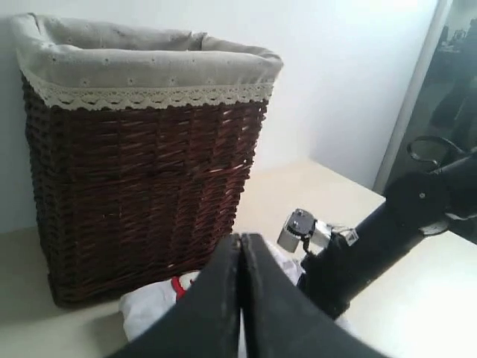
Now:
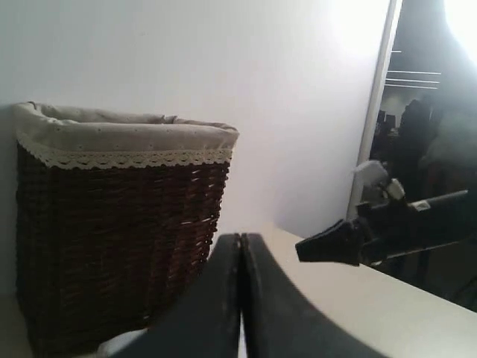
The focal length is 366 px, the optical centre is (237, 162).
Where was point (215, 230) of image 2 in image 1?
[248, 177]
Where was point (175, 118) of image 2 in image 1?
[204, 36]
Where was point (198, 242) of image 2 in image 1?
[228, 190]
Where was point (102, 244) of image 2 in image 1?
[119, 194]
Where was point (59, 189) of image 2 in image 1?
[63, 134]
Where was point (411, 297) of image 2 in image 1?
[459, 250]
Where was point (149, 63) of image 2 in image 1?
out of view
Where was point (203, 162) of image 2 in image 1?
[237, 101]
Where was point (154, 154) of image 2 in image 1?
[177, 91]
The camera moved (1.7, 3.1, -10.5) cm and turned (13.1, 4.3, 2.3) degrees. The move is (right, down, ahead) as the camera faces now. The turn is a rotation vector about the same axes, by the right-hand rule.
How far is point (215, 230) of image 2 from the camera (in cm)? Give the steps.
In image 1: (248, 177)
Lens distortion: small
Corrected for the turn = (248, 177) rotated by (-13.1, -4.3, -2.3) degrees = (223, 263)
Shift in y = 263 - 230 = 33 px
Pixels from centre = 263 - 162 = 101 px
Depth = (focal length * move down - pixels from centre * move ahead) / shift = (366 * 3.1 - 101 * (-10.5)) / 33 = (1134.6 - (-1060.5)) / 33 = 2195.1 / 33 = 66.5 cm
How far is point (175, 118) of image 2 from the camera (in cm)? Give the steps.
In image 1: (204, 36)
Lens distortion: small
Corrected for the turn = (204, 36) rotated by (-13.1, -4.3, -2.3) degrees = (175, 125)
Shift in y = 125 - 118 = 7 px, too small to triangulate
Depth ≈ 80.4 cm
